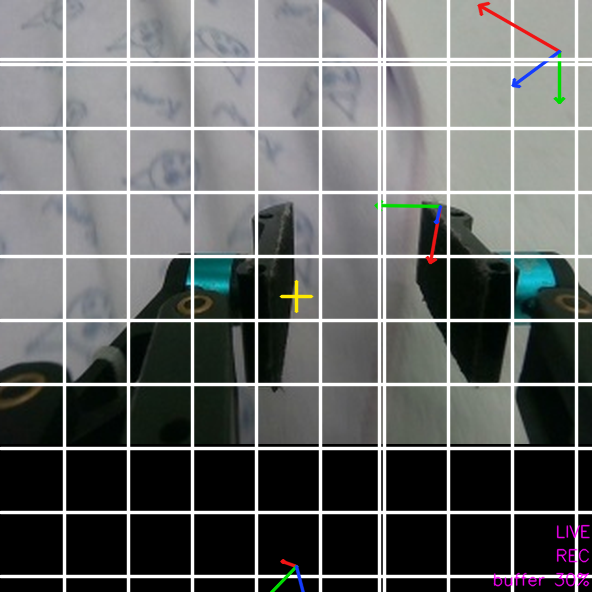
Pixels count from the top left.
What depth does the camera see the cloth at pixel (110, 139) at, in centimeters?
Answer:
15.8 centimetres.
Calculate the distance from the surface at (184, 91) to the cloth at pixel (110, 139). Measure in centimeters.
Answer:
3.5 centimetres.
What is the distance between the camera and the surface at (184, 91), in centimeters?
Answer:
16.6 centimetres.
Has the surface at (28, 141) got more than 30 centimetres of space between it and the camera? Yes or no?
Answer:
No.
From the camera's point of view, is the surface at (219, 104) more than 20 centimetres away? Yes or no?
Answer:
No.
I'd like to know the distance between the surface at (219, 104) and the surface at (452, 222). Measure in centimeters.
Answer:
11.0 centimetres.
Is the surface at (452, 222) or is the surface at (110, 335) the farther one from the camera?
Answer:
The surface at (110, 335).
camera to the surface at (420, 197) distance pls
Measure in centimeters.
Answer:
13.1 centimetres.
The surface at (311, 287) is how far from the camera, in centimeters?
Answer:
12.1 centimetres.
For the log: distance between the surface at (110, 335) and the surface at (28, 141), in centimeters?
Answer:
9.2 centimetres.
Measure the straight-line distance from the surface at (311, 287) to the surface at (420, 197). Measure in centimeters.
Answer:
4.7 centimetres.
